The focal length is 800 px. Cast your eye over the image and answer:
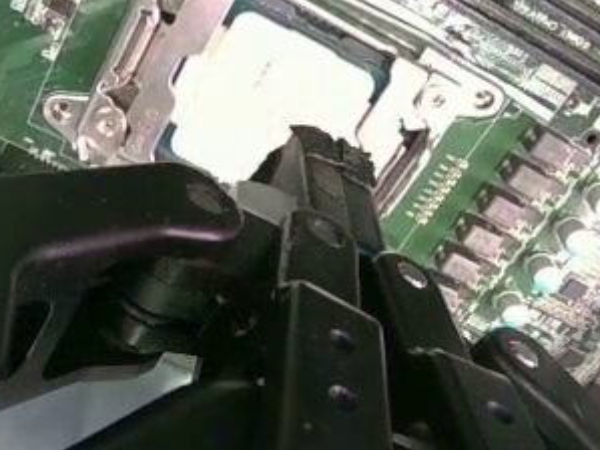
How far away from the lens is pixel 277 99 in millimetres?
197

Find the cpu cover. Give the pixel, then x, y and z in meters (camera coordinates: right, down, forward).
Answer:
[151, 27], at (-0.036, -0.047, 0.189)

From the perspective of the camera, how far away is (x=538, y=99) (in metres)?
0.21

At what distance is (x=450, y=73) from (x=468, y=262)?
5.4 centimetres

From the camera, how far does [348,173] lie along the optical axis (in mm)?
150

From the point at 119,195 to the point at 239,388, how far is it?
30mm

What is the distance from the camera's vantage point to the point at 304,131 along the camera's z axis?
15.5 cm

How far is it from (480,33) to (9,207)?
14.2 cm

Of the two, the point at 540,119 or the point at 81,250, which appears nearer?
the point at 81,250

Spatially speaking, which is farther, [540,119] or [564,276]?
[564,276]

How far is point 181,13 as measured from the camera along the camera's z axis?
187 mm

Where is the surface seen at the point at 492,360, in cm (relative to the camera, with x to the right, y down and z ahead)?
(2.7, 1.9, 11.5)

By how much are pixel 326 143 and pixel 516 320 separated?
10.5 centimetres

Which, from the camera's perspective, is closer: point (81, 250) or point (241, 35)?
point (81, 250)

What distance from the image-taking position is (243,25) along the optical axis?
18.8cm

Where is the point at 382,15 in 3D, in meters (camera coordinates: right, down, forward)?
(0.020, -0.051, 0.193)

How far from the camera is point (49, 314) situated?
0.304 feet

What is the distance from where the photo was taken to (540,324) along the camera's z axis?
9.61 inches
